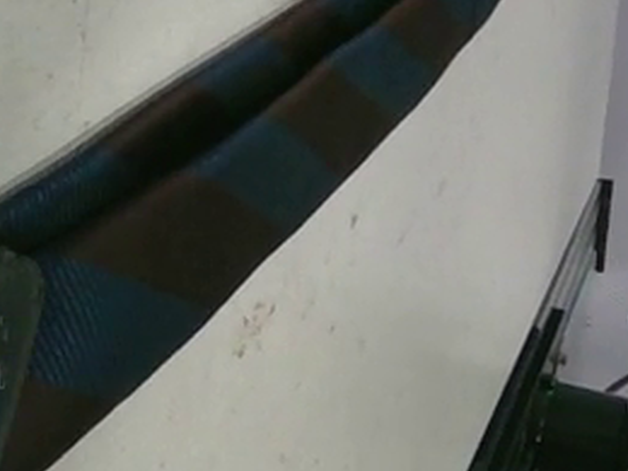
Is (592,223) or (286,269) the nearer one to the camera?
(286,269)

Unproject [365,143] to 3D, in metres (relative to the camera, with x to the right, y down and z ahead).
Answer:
(0.014, -0.024, 0.268)

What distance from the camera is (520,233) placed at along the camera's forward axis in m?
0.564

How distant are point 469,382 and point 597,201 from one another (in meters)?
0.445

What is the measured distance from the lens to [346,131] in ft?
0.834

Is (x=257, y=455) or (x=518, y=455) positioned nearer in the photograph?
(x=257, y=455)

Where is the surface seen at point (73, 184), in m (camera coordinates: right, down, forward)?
(-0.038, -0.008, 0.168)

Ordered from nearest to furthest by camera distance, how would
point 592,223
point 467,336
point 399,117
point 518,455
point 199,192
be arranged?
point 199,192 → point 399,117 → point 467,336 → point 518,455 → point 592,223

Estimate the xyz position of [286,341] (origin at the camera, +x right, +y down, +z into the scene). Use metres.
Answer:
(-0.007, 0.027, 0.272)

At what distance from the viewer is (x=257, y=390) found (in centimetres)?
25.9

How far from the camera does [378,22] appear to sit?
27.0 centimetres

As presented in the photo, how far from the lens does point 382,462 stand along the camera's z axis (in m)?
0.383

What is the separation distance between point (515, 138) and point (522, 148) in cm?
2.5

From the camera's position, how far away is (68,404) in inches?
6.75

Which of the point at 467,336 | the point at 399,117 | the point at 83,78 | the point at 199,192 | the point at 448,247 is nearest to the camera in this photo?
the point at 83,78

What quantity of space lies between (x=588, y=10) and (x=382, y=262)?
38.1cm

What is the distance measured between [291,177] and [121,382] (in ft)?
0.210

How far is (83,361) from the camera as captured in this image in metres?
0.171

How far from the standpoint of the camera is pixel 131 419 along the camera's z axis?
204 millimetres

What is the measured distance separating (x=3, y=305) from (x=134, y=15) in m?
0.058

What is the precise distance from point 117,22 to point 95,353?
5.5 cm

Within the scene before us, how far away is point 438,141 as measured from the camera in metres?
0.375

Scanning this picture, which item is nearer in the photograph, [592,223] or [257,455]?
[257,455]
